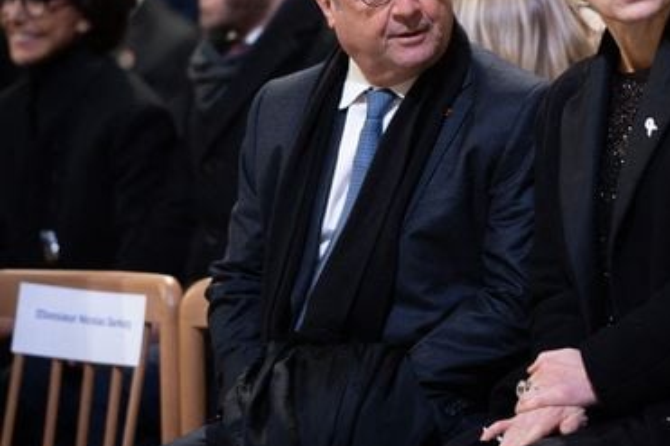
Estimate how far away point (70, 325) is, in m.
9.445
